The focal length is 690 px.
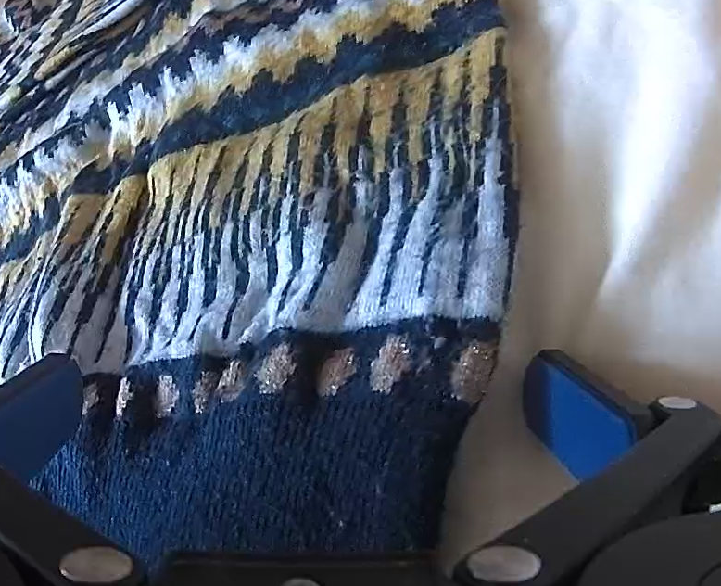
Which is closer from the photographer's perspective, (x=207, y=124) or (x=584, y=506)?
(x=584, y=506)

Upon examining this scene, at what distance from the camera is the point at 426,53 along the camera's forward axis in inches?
7.62

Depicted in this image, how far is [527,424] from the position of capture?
13.2 cm

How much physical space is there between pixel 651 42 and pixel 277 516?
14.1 centimetres

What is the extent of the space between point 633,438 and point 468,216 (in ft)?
0.258

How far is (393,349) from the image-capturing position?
0.147 metres

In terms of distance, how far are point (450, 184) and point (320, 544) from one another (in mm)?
89

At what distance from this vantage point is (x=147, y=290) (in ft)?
0.677

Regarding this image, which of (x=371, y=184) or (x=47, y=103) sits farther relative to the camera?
(x=47, y=103)

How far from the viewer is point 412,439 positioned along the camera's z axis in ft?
0.435

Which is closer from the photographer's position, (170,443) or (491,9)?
(170,443)

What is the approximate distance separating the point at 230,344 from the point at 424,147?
0.235 feet

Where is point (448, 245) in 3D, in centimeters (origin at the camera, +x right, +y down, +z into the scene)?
(2.0, -1.1, 15.6)

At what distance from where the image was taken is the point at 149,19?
315 mm

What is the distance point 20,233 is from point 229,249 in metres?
0.146

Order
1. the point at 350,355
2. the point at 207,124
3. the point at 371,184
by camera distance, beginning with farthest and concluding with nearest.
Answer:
the point at 207,124
the point at 371,184
the point at 350,355

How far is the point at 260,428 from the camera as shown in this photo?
0.504 feet

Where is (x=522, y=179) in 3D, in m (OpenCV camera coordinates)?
(0.039, -0.026, 0.160)

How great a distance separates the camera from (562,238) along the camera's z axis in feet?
0.481

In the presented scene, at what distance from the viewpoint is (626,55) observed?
0.515ft

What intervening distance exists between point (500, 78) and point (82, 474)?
0.155 meters

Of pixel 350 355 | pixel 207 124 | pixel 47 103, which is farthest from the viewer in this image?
pixel 47 103

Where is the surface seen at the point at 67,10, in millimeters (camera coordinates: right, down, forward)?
(-192, -182, 397)
